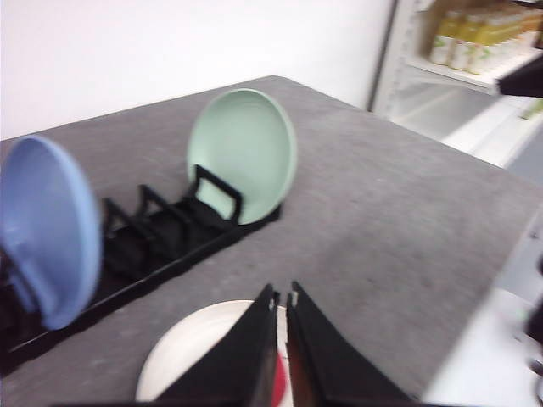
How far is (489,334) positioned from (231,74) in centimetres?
87.9

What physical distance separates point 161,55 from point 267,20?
34.7 centimetres

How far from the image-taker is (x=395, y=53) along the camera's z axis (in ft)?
5.14

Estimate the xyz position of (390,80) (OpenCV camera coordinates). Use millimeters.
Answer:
(458, -517, 1638)

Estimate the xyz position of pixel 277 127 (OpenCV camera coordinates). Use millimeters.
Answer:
(-8, -108, 551)

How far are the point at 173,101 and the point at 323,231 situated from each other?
554 mm

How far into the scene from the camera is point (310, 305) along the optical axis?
105mm

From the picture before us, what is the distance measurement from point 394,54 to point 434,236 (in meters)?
1.16

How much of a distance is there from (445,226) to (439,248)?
6.4 centimetres

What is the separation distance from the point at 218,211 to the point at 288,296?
1.594 ft

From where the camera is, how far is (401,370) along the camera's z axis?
17.28 inches

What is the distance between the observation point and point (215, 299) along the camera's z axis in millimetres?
486

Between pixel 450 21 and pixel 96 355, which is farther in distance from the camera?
pixel 450 21

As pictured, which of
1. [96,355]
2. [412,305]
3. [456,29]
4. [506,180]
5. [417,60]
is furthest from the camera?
[417,60]

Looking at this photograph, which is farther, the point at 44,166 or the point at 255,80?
the point at 255,80

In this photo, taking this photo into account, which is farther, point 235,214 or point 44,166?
point 235,214

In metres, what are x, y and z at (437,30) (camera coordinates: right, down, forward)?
(0.615, -0.688, 1.541)

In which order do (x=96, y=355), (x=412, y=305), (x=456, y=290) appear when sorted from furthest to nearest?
1. (x=456, y=290)
2. (x=412, y=305)
3. (x=96, y=355)

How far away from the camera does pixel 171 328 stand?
1.464 ft

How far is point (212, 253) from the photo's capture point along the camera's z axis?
54.6cm

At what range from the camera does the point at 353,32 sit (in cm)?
139.8

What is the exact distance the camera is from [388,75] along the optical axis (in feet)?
5.37

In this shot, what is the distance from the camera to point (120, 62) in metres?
0.83
